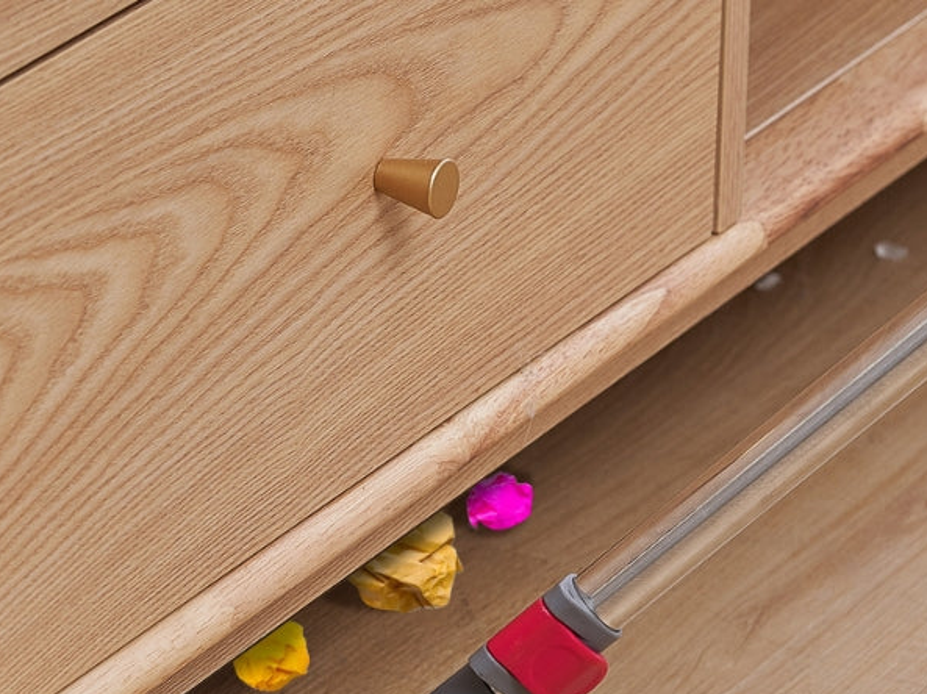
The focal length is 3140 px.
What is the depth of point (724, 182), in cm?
135.9
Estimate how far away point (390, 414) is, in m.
1.22
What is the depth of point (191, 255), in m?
1.09
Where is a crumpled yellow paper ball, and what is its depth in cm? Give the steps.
Position in the image: (411, 569)
Edges: (366, 604), (452, 536)
Size in the image = sqrt((452 - 366)^2 + (604 - 536)^2) = 110 px
True size: about 5.1 cm
Depth = focal length * true size / size in the image = 3140 * 5.1 / 110 = 145.6 cm
